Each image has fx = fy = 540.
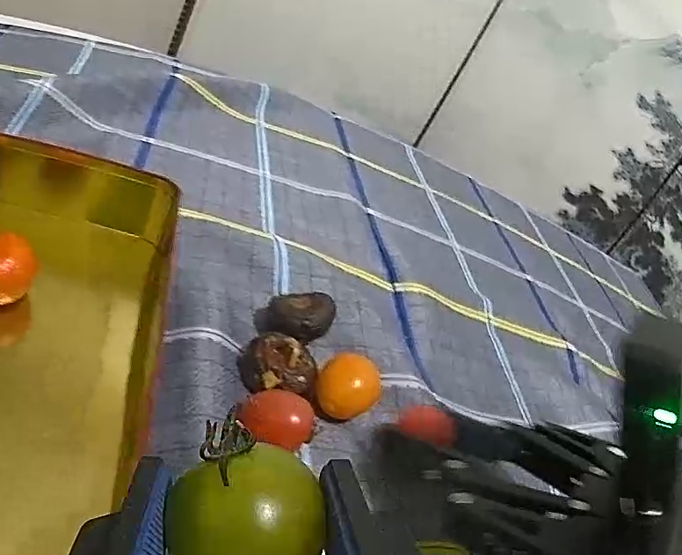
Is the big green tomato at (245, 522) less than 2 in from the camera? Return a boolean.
false
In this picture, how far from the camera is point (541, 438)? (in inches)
approximately 10.5 in
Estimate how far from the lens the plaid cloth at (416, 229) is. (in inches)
approximately 20.5 in
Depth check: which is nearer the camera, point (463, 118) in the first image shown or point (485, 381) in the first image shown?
point (485, 381) in the first image shown
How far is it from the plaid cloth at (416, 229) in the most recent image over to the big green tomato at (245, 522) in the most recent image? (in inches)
approximately 17.6 in
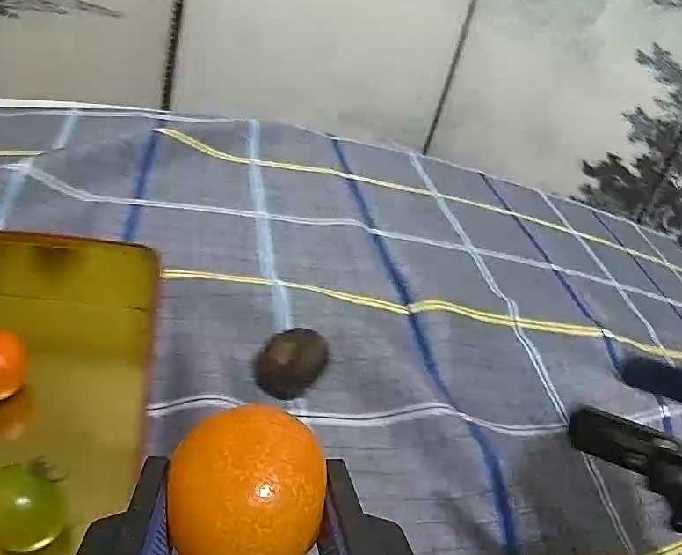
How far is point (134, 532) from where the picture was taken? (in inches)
approximately 3.0 in
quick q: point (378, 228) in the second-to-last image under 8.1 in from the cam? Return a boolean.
false
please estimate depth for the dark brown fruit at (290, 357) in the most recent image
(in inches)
approximately 11.3 in
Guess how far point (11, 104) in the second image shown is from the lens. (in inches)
approximately 20.5 in
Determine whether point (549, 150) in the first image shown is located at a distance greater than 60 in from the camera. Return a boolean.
false
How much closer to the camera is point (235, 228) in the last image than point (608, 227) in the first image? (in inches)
25.7 in
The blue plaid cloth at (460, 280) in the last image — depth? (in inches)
approximately 18.0 in
